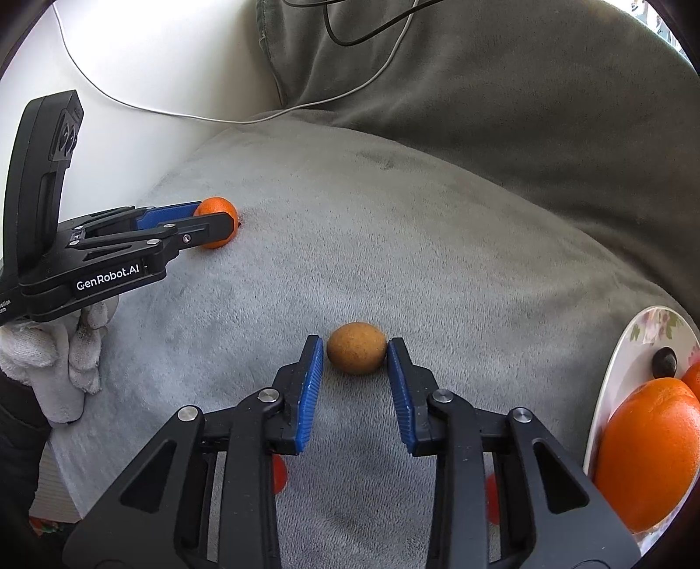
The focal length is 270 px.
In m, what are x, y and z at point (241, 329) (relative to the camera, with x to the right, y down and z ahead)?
(-0.062, 0.030, 0.141)

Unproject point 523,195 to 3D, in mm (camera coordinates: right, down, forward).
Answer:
(153, -72, 198)

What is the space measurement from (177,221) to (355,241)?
0.109 meters

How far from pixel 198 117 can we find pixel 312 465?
13.83 inches

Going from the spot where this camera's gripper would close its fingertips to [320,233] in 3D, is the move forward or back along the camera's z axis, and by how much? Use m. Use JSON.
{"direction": "forward", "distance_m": 0.043}

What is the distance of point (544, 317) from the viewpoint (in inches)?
4.90

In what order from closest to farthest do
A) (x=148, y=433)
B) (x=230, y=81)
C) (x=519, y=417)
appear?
(x=519, y=417) → (x=148, y=433) → (x=230, y=81)

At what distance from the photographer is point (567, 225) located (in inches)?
6.25

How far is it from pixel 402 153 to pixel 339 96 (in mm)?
127

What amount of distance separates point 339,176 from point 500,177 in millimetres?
144

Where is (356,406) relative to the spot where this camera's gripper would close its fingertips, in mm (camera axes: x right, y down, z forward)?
(1, 24, -14)

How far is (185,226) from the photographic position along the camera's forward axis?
13.2 cm

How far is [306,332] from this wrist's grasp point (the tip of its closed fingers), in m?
0.027

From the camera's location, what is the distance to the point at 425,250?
0.157 meters

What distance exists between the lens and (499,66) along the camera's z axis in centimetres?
13.3

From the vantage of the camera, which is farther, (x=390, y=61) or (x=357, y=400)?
(x=390, y=61)

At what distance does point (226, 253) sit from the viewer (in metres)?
0.172

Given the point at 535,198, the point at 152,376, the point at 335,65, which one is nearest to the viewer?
the point at 152,376

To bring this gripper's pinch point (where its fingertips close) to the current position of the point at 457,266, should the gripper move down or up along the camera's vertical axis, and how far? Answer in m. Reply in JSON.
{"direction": "up", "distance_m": 0.042}

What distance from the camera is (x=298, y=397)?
75mm

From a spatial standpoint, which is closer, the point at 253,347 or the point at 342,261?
the point at 253,347

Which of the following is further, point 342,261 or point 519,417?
point 342,261

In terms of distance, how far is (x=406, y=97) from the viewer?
0.207 m

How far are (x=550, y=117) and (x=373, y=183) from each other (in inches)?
6.15

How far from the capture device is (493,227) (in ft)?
0.530

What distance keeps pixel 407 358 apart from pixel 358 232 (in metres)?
0.093

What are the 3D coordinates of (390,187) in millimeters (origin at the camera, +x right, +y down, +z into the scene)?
(28, -66, 190)
